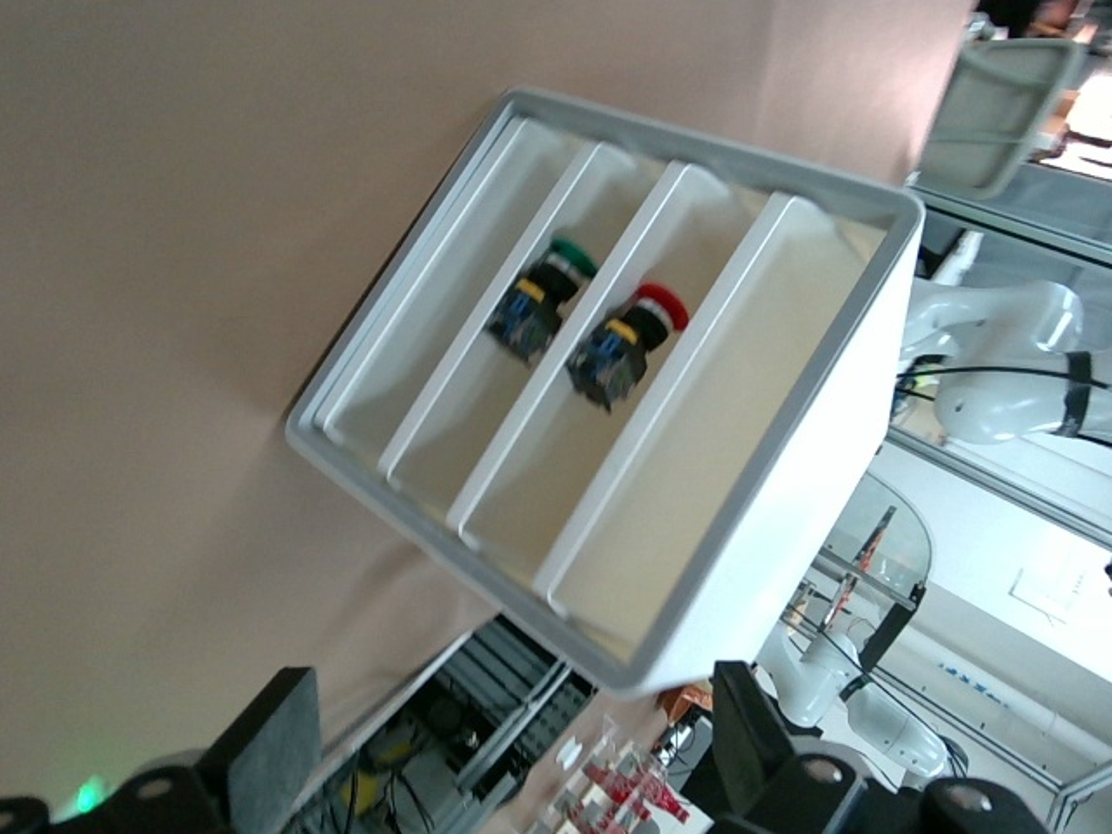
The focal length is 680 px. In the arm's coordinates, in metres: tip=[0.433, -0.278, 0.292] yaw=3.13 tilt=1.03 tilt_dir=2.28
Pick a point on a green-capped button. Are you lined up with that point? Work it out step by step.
Green-capped button: at (542, 299)
Where the gripper would land, going straight down: (53, 262)
Offset right in the picture ~ 0.201 m
Offset up in the picture ~ -0.077 m
Picture right, in the arm's axes = (cos(yaw), sin(yaw)) = (cos(3.13), sin(3.13)) = (-1.000, 0.012)
Picture up, in the arm's axes = (-sin(yaw), cos(yaw)) = (-0.012, -1.000)
Move = offset right * picture right + offset up * picture up = 0.201 * (-1.000, 0.012) + (-0.077) * (-0.012, -1.000) = (-0.200, 0.079) m
Target = tip + move = (0.433, -0.278) + (-0.200, 0.079) = (0.233, -0.199) m
Distance to move = sqrt((-0.200)**2 + 0.079**2) = 0.215 m
Lined up (within 0.02 m)? 0.215 >= 0.02, so no
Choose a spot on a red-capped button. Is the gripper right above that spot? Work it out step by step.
Red-capped button: at (629, 339)
Where the gripper would land, going straight down: (53, 262)
Offset right in the picture ~ 0.208 m
Offset up in the picture ~ -0.080 m
Picture right, in the arm's axes = (cos(yaw), sin(yaw)) = (cos(3.13), sin(3.13)) = (-1.000, 0.012)
Picture up, in the arm's axes = (-sin(yaw), cos(yaw)) = (-0.012, -1.000)
Move = offset right * picture right + offset up * picture up = 0.208 * (-1.000, 0.012) + (-0.080) * (-0.012, -1.000) = (-0.207, 0.082) m
Target = tip + move = (0.433, -0.278) + (-0.207, 0.082) = (0.226, -0.196) m
Distance to move = sqrt((-0.207)**2 + 0.082**2) = 0.223 m
Lined up (within 0.02 m)? 0.223 >= 0.02, so no
